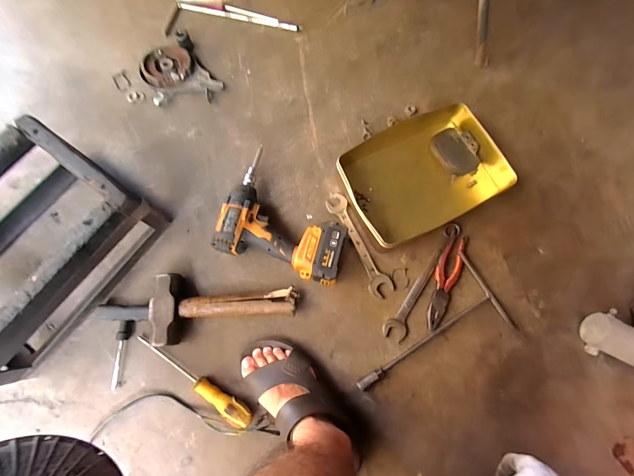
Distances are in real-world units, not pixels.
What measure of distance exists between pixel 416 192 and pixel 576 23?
65.6 cm

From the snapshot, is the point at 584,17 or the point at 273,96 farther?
the point at 584,17

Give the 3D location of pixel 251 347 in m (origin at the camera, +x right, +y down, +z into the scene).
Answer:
(-0.119, 0.197, 0.558)

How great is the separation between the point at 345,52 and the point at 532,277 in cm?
65.6

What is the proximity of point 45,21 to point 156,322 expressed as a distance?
2.774 ft

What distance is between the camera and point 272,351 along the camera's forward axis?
1.789 ft

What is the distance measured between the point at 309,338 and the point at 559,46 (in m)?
0.916

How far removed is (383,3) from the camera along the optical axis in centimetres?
79.5

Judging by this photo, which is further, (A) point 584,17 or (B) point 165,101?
(A) point 584,17

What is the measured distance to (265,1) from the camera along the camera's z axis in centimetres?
81.4

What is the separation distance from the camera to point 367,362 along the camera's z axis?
566 millimetres

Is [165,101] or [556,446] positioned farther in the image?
[165,101]

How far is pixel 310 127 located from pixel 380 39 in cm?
31.0

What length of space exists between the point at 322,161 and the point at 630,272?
66.5cm

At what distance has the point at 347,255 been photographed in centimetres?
61.1

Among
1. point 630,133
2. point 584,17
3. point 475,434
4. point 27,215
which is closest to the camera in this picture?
point 475,434

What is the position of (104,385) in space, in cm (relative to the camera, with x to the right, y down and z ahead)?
(-37.4, 25.9, 54.4)

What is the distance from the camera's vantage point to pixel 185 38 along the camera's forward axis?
72.1 centimetres

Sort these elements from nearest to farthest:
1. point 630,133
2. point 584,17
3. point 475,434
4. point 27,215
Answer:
point 475,434
point 27,215
point 630,133
point 584,17

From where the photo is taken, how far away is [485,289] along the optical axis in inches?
23.30

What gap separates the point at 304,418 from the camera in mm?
451

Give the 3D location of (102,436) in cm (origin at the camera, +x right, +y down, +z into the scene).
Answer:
(-36.3, 33.5, 52.3)

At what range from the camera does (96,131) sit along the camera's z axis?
0.706 m
